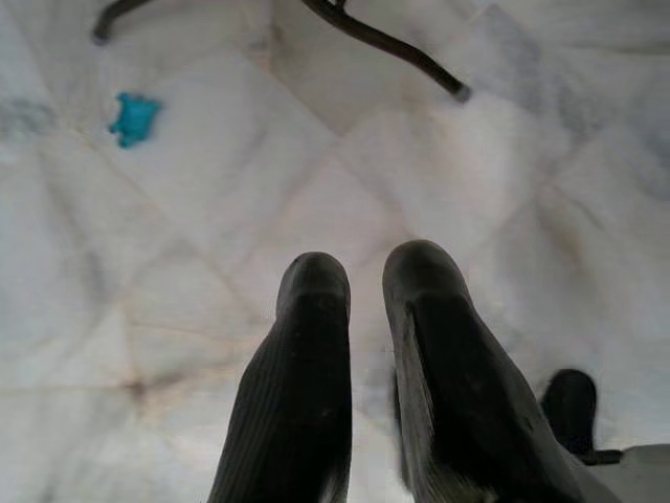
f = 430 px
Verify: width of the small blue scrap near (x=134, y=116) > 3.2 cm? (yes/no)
yes
